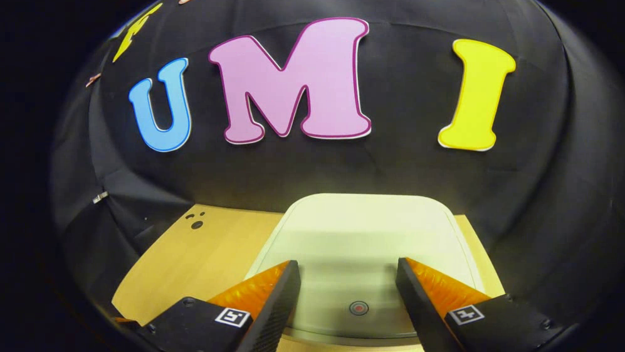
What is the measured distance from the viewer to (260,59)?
340mm

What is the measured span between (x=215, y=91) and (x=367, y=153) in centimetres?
40.0

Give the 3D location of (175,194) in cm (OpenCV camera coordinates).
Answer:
(-64.9, 8.7, 77.8)

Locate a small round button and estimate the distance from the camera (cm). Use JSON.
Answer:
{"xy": [358, 308], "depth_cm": 11.1}

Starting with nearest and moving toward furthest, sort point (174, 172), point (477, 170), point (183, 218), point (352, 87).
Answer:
point (352, 87) → point (477, 170) → point (174, 172) → point (183, 218)

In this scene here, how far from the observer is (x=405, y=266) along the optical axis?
0.12m

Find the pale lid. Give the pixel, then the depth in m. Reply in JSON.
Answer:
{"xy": [358, 246], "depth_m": 0.175}

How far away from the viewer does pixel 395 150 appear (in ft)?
1.35

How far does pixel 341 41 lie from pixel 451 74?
22.2 cm

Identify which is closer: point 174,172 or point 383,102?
point 383,102

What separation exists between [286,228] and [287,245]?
29mm

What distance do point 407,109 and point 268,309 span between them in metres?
0.41

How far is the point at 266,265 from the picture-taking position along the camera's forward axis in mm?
163

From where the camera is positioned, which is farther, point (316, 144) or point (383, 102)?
point (316, 144)

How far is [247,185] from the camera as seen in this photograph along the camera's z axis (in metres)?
0.61

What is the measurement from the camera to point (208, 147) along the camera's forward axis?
0.52 meters

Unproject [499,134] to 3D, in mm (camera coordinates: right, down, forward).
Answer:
(425, -120, 306)

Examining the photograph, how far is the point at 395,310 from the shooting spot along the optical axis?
0.10m

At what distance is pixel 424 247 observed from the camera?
0.515ft
